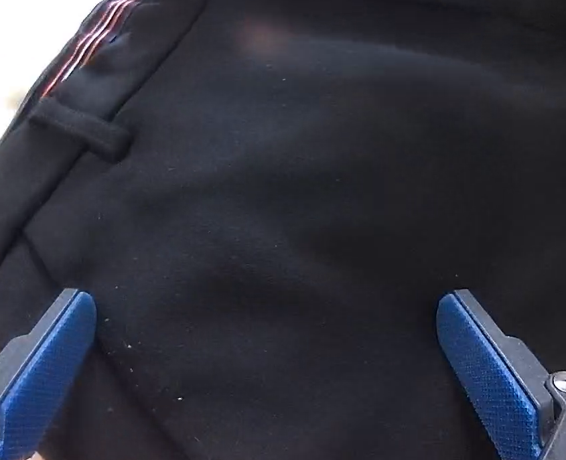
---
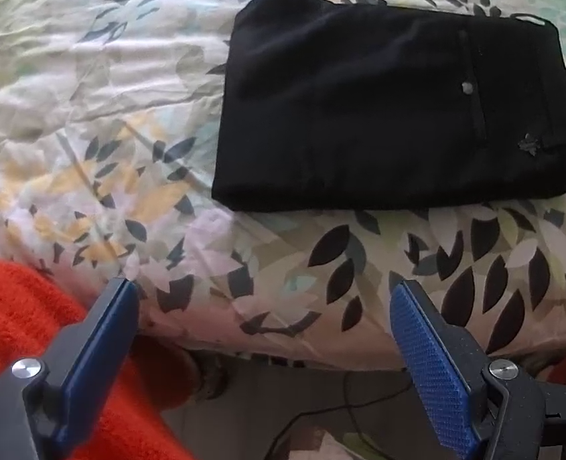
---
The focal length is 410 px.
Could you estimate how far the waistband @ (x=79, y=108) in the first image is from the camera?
around 14.3 cm
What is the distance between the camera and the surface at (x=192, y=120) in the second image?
around 36.9 cm
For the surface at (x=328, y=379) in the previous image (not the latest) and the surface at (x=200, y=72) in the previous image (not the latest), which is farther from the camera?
the surface at (x=200, y=72) in the previous image (not the latest)
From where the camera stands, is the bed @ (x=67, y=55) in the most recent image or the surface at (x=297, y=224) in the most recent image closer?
the surface at (x=297, y=224) in the most recent image
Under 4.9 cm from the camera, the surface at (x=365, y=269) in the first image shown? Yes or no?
no
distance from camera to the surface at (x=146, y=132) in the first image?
around 13.6 cm
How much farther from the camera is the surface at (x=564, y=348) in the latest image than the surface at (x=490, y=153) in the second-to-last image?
20.6 cm
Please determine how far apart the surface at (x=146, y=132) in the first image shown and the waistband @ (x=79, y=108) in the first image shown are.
around 3.5 cm
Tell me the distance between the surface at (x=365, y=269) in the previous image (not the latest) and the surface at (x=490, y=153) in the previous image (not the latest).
around 5.1 cm
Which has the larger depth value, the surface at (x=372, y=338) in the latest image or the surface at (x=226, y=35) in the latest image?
the surface at (x=226, y=35) in the latest image
